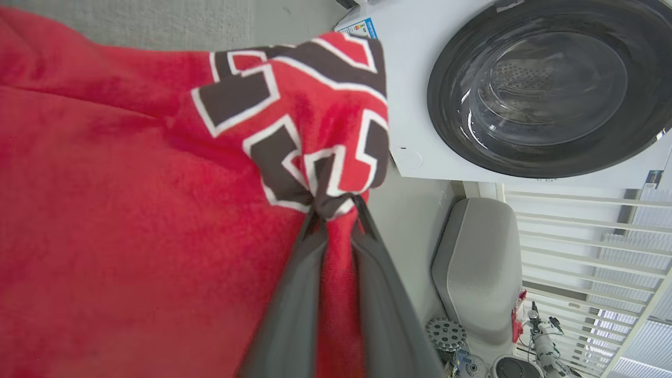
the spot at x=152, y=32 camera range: 0.126 metres
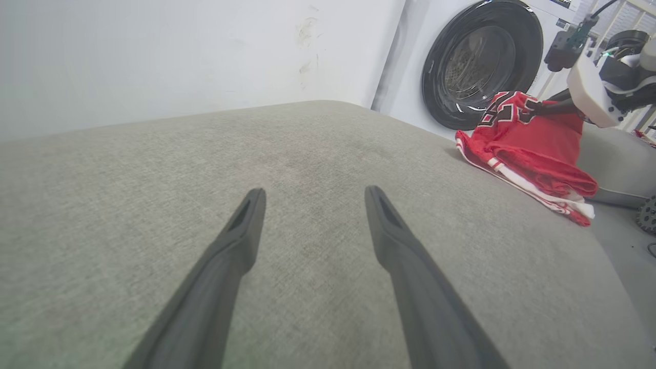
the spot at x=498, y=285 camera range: 0.165 metres
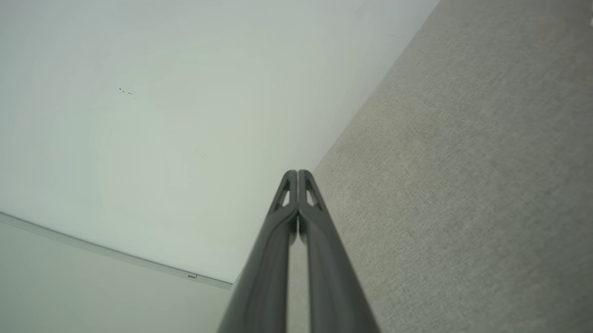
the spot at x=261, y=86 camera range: 0.598 metres
